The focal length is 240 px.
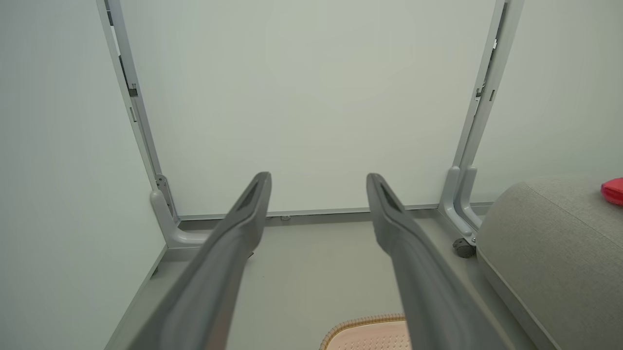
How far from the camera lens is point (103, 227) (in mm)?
448

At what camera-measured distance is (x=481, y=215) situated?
87.2 centimetres

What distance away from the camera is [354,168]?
2.583ft

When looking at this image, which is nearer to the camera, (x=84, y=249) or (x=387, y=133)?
(x=84, y=249)

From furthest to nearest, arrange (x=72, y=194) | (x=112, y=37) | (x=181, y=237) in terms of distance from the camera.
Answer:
(x=181, y=237), (x=112, y=37), (x=72, y=194)

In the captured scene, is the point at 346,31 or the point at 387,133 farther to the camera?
the point at 387,133

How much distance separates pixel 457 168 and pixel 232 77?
77.4 cm

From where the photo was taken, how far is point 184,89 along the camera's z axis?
627mm

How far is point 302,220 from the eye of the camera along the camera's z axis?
3.002 feet

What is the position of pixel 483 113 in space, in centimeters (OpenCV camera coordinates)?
(54.8, -17.2, 75.1)

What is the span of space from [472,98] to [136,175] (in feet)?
3.139

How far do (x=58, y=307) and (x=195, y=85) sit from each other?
20.82 inches

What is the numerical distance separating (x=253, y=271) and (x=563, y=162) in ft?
3.899

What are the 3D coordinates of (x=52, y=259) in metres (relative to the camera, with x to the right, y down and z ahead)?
(-0.397, 0.141, 0.338)

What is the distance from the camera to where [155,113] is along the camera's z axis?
2.116 feet

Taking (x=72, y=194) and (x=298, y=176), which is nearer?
(x=72, y=194)

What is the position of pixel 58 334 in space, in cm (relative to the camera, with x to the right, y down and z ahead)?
(-39.5, 26.1, 33.7)

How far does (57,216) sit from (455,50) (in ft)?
3.112

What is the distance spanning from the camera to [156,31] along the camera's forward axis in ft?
1.839

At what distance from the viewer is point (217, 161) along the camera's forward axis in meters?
0.728

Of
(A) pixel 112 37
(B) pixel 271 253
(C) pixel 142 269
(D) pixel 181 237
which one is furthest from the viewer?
(B) pixel 271 253

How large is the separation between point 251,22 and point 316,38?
16.4 cm

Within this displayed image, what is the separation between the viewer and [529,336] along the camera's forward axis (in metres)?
0.493
